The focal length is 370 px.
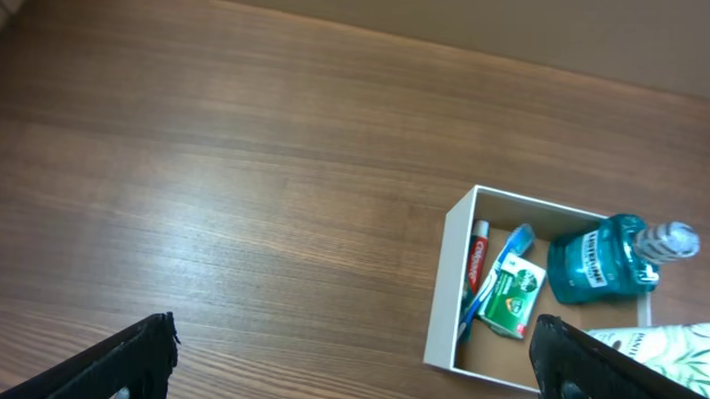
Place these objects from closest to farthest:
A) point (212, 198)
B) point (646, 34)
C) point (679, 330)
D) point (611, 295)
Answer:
point (679, 330) < point (611, 295) < point (212, 198) < point (646, 34)

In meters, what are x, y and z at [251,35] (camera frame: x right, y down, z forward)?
(-0.161, -0.255, 0.575)

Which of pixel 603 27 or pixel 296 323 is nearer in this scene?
pixel 296 323

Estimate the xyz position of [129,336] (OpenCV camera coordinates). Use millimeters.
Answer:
(-48, 29, 78)

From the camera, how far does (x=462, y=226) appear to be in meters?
0.402

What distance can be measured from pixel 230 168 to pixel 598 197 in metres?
0.508

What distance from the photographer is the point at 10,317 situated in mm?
411

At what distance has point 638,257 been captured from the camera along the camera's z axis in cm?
33.6

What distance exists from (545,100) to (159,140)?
566 millimetres

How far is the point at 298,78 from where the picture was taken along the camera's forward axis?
21.75 inches

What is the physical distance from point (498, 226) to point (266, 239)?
11.56 inches

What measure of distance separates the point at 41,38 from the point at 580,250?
787 mm

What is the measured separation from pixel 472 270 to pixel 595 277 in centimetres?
12.6

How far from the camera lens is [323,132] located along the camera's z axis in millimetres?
521

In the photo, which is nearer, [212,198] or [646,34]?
[212,198]

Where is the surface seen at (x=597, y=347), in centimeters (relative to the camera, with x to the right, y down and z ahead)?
(4.8, 2.9, 7.2)

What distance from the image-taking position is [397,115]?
1.769 feet

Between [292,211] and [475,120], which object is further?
[475,120]

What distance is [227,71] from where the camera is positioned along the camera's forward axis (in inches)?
21.59

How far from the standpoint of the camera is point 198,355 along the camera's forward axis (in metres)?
0.409

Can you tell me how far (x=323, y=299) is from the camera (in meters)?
0.439

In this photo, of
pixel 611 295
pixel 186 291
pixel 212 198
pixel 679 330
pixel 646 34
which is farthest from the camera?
pixel 646 34

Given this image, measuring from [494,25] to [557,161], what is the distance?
0.220 meters
